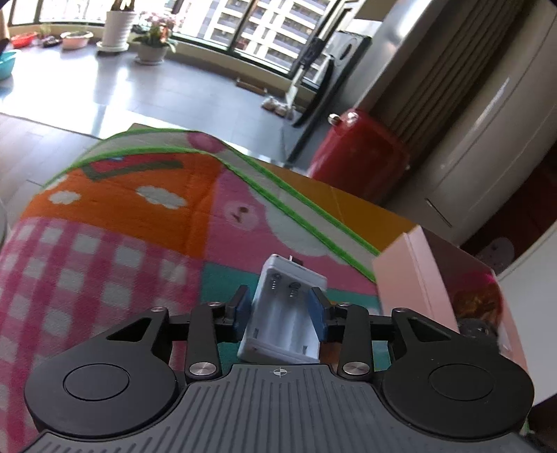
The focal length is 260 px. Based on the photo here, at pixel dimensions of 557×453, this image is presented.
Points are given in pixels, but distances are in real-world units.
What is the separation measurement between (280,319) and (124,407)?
10.5 cm

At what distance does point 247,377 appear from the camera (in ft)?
0.186

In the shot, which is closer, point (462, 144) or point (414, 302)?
point (414, 302)

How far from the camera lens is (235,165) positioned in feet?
0.849

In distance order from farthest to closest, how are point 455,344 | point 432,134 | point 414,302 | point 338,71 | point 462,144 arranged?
1. point 338,71
2. point 432,134
3. point 462,144
4. point 414,302
5. point 455,344

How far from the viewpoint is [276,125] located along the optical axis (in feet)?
5.855

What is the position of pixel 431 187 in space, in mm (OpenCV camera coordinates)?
(504, -139, 761)

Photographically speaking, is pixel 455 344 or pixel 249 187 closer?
pixel 455 344

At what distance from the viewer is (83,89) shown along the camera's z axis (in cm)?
111.7

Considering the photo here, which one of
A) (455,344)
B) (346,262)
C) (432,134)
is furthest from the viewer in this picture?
(432,134)

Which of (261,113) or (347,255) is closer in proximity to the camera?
(347,255)

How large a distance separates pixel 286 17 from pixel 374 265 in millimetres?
2700

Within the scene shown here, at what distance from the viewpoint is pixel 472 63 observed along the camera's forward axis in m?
0.579

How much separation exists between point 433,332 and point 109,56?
8.814 feet

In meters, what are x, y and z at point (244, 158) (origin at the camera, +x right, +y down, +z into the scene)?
(-0.042, -0.077, 0.277)

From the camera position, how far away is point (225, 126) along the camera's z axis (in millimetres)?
1495

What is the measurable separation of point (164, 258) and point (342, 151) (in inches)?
26.12

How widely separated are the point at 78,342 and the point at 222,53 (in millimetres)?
2643

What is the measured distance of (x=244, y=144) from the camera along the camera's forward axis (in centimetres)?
145.3

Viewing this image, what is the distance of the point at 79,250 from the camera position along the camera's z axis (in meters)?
0.126

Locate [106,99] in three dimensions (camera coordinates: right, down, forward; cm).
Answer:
(-107.0, -78.7, 115.9)

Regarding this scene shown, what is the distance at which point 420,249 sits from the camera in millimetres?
210

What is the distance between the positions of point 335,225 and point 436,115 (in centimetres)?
78.5
